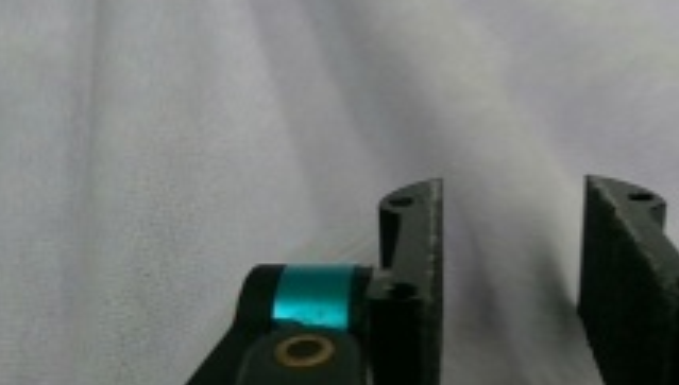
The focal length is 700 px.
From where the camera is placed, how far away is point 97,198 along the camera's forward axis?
0.158 meters

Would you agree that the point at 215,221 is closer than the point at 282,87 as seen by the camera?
Yes

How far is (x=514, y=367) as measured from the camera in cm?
12.1

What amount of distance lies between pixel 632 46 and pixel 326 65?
7.4cm

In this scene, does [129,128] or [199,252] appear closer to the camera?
[199,252]

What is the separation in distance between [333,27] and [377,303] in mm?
114

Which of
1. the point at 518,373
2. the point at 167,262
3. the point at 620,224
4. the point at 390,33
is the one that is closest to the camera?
the point at 620,224

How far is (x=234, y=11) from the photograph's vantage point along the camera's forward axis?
18.5cm

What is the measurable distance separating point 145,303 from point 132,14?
8.2 centimetres

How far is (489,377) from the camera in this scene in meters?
0.129

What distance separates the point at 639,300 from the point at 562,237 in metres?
0.049

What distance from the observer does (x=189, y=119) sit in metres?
0.169

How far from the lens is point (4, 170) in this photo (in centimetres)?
17.5

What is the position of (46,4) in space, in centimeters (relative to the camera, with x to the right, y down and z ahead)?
(-7.7, -5.0, 19.9)

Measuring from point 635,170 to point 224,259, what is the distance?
89 mm

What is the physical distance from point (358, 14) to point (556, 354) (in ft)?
0.314

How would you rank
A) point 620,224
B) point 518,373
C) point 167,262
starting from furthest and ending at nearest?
point 167,262
point 518,373
point 620,224

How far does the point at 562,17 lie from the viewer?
167 millimetres

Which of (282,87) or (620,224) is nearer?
(620,224)

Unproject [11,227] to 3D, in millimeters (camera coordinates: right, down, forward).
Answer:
(-71, 8, 163)

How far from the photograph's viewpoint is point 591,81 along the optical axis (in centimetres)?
15.7

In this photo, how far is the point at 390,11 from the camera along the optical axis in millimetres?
168

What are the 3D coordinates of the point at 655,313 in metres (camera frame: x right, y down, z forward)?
(0.036, 0.014, 0.074)
